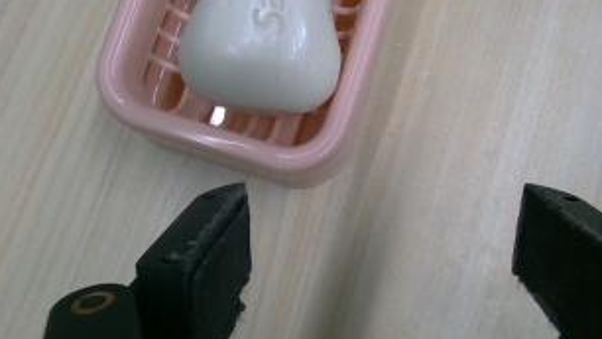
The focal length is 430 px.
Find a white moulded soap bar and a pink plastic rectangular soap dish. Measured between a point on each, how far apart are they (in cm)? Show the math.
White moulded soap bar: pixel (260, 48), depth ~ 12.3 cm
Pink plastic rectangular soap dish: pixel (191, 123), depth ~ 13.6 cm
Gap in the image plane ~ 3.1 cm
Depth gap = 13.6 - 12.3 = 1.3 cm
Straight-line distance = sqrt(gap in the image plane**2 + depth gap**2) = sqrt(3.1**2 + 1.3**2) = 3.4 cm
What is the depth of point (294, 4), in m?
0.12
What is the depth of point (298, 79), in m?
0.13
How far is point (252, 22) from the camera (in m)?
0.12
